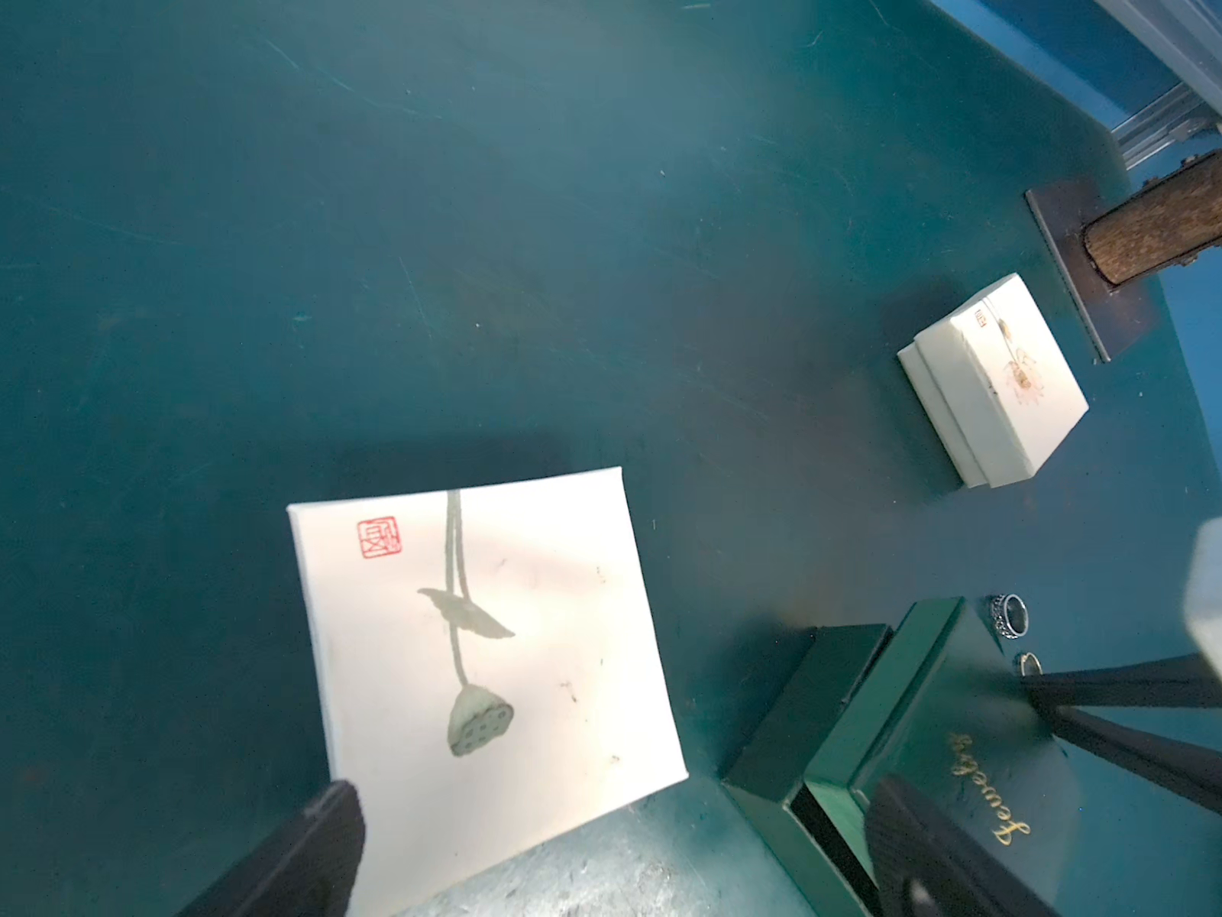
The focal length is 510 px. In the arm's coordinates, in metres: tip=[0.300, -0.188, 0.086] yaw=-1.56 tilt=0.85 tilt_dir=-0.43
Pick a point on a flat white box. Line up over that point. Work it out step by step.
Flat white box: at (484, 635)
Going straight down, the gripper lands at: (549, 740)
Offset right in the picture ≈ -0.018 m
Offset up in the picture ≈ 0.024 m
Picture right, in the arm's axes = (cos(yaw), sin(yaw)) = (cos(-1.56), sin(-1.56)) = (0.011, -1.000)
Picture up, in the arm's axes = (-sin(yaw), cos(yaw)) = (1.000, 0.011)
Move = offset right × picture right + offset up × picture up = -0.018 × (0.011, -1.000) + 0.024 × (1.000, 0.011) = (0.024, 0.018) m
Goal = tip + move = (0.300, -0.188) + (0.024, 0.018) = (0.324, -0.170) m
Distance to move = √(0.024² + 0.018²) = 0.030 m
Lined up before the move (within 0.02 m)? 0.030 ≥ 0.02, so no
